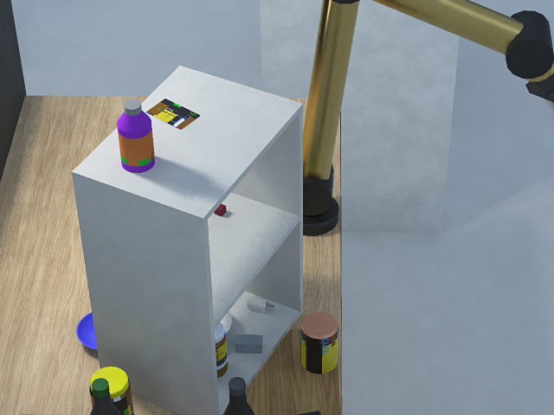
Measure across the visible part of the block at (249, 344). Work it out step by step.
Real span ≈ 5.4 cm
Edge pixels: (235, 344), (262, 344)
Span in the image = 262 - 235 = 27 px
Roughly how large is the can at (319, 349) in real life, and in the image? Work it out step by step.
Real span ≈ 12.5 cm
Edge pixels: (319, 312), (319, 373)
Span in the image = 373 - 312 = 61 px
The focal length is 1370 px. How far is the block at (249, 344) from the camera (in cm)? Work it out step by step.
Distance from the camera = focal length × real span / span in the image = 1370 × 5.4 / 27 = 274.0 cm
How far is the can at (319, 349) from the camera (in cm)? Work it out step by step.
Distance from the camera = focal length × real span / span in the image = 1370 × 12.5 / 61 = 280.7 cm
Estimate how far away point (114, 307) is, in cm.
256.2
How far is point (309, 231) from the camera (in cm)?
304.6
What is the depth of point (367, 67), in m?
3.780
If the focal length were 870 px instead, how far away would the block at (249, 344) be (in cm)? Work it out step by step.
Distance from the camera = focal length × real span / span in the image = 870 × 5.4 / 27 = 174.0 cm
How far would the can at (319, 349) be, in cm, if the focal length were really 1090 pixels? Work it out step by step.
Distance from the camera = focal length × real span / span in the image = 1090 × 12.5 / 61 = 223.4 cm
